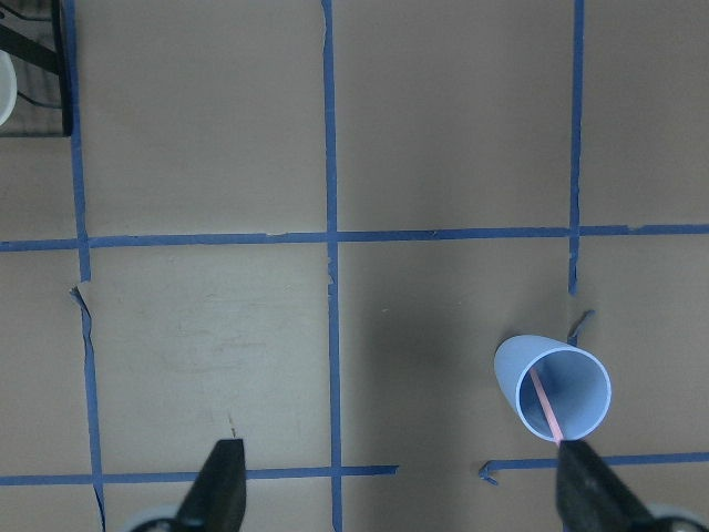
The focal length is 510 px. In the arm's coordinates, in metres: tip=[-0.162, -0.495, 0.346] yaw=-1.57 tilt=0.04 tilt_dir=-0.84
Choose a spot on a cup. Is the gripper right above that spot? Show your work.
Cup: at (553, 388)
Spot straight below the gripper: (360, 297)
Offset right in the image ≈ 0.185 m
Offset up in the image ≈ -0.089 m
Image right, in the arm's axes = (cos(yaw), sin(yaw)) = (cos(-1.57), sin(-1.57)) = (0.001, -1.000)
Image up, in the arm's axes = (-sin(yaw), cos(yaw)) = (1.000, 0.001)
Move = offset right * image right + offset up * image up = 0.185 * (0.001, -1.000) + (-0.089) * (1.000, 0.001) = (-0.089, -0.185) m
Target = tip + move = (-0.162, -0.495) + (-0.089, -0.185) = (-0.251, -0.680) m
Distance to move = sqrt((-0.089)^2 + (-0.185)^2) = 0.205 m
Lined up (within 0.02 m)? 0.205 >= 0.02, so no
